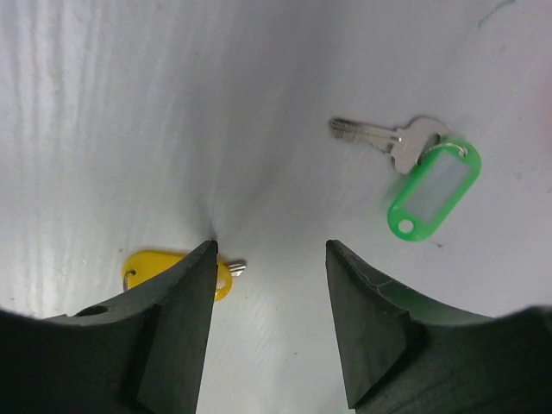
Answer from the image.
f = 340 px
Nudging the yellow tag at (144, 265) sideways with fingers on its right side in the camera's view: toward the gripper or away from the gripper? Away from the gripper
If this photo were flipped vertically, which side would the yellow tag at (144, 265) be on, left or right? Left
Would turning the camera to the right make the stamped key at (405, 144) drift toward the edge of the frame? No
